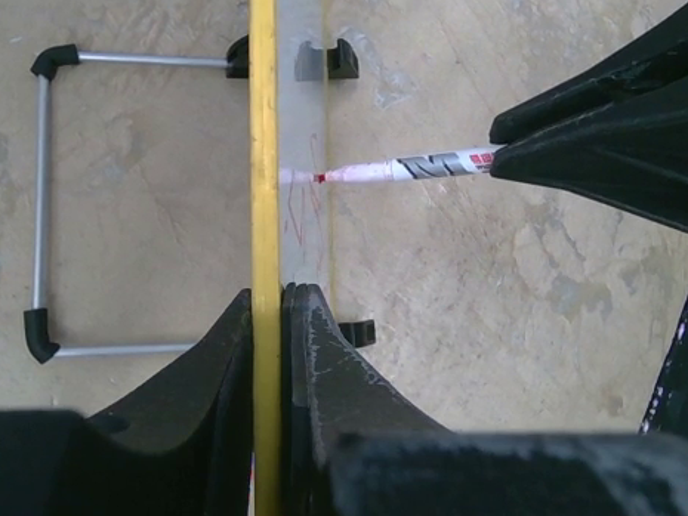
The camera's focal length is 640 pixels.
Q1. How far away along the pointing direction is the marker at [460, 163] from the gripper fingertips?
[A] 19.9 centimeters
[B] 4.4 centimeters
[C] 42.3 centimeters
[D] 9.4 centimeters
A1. [D] 9.4 centimeters

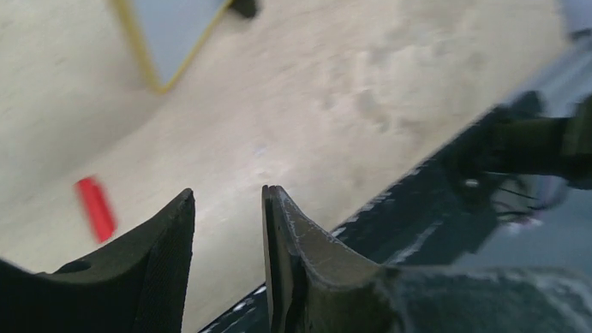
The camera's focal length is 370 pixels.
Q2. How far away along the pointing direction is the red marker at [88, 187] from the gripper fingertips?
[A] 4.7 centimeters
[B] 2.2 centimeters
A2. [A] 4.7 centimeters

